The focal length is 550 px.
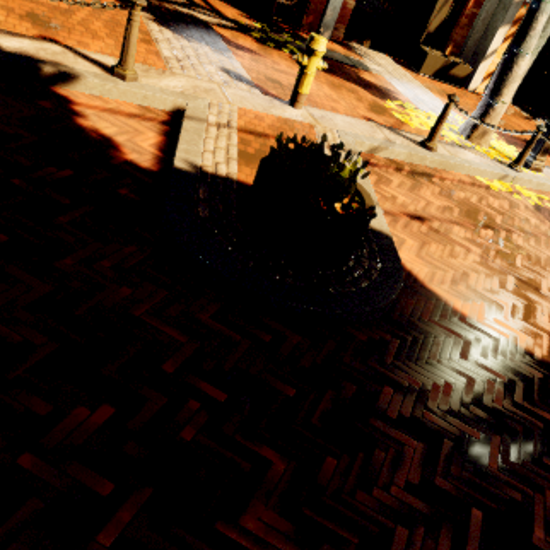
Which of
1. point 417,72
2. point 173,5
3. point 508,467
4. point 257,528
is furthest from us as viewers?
point 417,72

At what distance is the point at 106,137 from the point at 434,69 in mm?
10068

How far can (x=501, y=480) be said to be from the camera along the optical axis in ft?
11.2

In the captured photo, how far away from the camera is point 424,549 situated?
284 cm

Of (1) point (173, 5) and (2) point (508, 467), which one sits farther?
(1) point (173, 5)

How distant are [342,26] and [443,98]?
284cm

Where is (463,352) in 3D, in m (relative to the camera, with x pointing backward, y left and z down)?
(-4.49, -1.63, 0.67)

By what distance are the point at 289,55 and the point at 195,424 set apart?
27.9ft

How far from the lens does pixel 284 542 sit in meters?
2.65

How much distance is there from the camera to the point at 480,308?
205 inches

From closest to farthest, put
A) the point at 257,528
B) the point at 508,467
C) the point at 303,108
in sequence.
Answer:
the point at 257,528 < the point at 508,467 < the point at 303,108

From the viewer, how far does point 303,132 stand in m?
7.12

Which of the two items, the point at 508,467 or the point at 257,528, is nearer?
the point at 257,528

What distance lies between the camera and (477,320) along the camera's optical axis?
16.4ft

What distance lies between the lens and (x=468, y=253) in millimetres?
6165

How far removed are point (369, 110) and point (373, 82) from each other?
1.97m

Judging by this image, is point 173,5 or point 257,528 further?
point 173,5

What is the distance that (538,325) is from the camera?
5.33 m

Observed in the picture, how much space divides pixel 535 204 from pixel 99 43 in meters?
6.74

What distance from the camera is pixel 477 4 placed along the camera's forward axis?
13.3m

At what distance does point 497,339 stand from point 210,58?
5746mm

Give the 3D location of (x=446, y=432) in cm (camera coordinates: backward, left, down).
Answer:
(-363, -121, 110)

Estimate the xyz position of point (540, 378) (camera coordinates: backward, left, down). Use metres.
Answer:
(-4.56, -2.36, 0.92)
